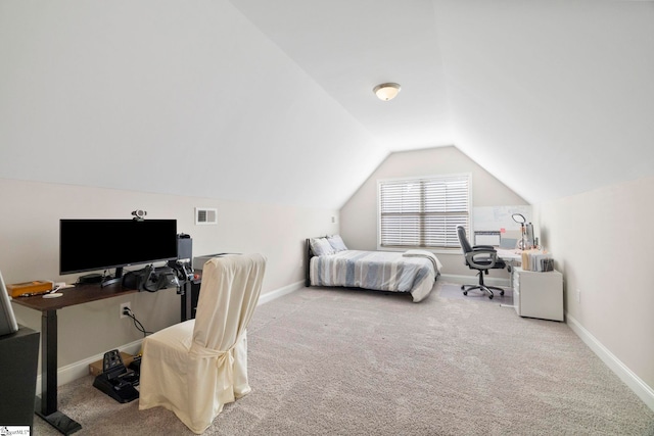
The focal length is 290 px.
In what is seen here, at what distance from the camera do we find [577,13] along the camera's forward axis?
1.29 metres

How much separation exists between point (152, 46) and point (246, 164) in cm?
154

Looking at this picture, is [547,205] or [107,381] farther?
[547,205]

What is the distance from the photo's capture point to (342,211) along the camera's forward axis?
22.0 feet

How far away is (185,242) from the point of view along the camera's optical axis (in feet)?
9.50

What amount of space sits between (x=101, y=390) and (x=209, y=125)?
2.19 metres

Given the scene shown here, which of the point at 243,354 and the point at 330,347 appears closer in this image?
the point at 243,354

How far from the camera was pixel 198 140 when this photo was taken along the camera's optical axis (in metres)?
2.67

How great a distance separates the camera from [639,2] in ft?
3.54

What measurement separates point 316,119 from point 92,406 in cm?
326

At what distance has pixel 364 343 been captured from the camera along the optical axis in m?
2.88

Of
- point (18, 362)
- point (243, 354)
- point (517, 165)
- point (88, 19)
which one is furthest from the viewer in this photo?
point (517, 165)

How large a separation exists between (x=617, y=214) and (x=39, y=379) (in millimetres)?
4416

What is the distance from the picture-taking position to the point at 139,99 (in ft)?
6.89

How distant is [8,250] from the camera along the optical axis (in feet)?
6.41

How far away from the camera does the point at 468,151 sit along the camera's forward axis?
5168 mm

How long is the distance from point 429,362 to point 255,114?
273 cm

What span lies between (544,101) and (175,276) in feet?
10.0

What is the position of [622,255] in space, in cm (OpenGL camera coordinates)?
(225, -29, -224)

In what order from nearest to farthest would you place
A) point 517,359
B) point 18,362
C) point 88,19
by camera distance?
point 18,362
point 88,19
point 517,359

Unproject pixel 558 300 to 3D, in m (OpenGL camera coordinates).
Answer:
(2.67, -0.95, -3.40)

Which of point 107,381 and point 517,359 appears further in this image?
point 517,359

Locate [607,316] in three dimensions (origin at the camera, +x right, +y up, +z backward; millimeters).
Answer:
(2361, -826, -2480)
